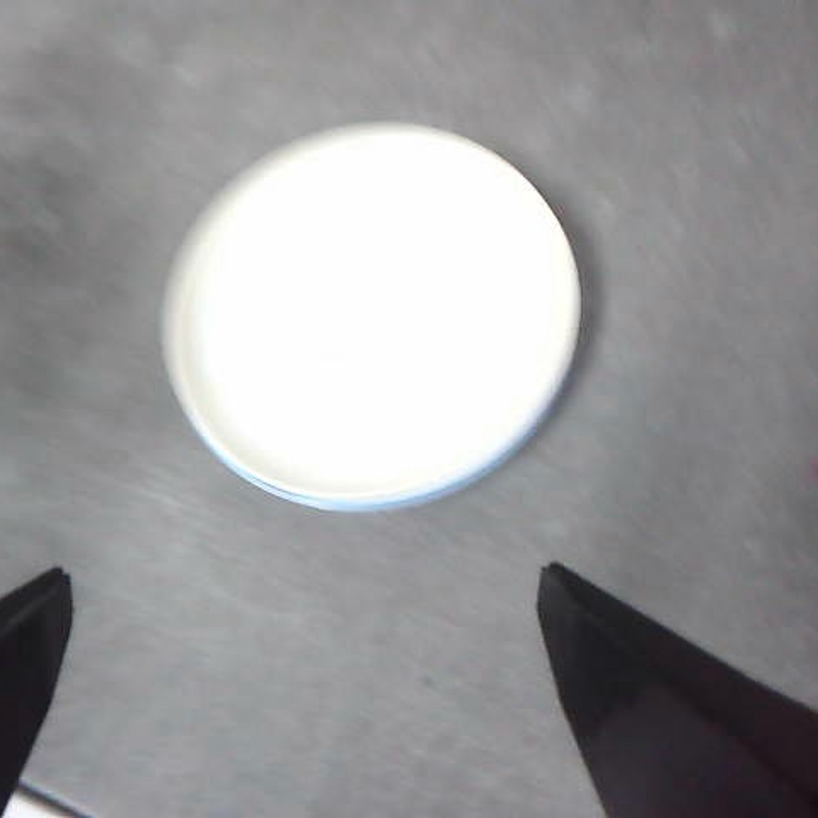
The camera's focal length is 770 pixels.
For a 400 millimetres opening, is the white plate located at (372,314) narrow enough? Write 1 for yes and 0 for no.

1

Let me know the depth of the white plate located at (372,314).

408 millimetres

